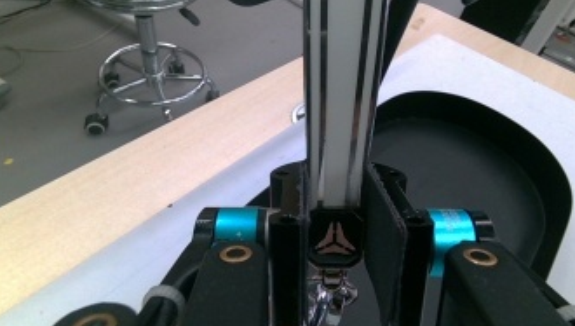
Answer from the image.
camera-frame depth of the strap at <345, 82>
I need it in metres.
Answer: Somewhere near 0.079 m.
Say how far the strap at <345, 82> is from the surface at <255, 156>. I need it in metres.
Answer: Around 0.214 m.
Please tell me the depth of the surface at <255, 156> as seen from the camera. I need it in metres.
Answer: About 0.290 m.
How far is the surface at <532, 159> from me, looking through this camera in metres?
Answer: Somewhere near 0.302 m.
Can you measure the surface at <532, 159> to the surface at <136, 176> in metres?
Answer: They're about 0.313 m apart.
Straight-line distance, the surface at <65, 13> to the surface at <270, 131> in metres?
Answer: It comes to 1.720 m.
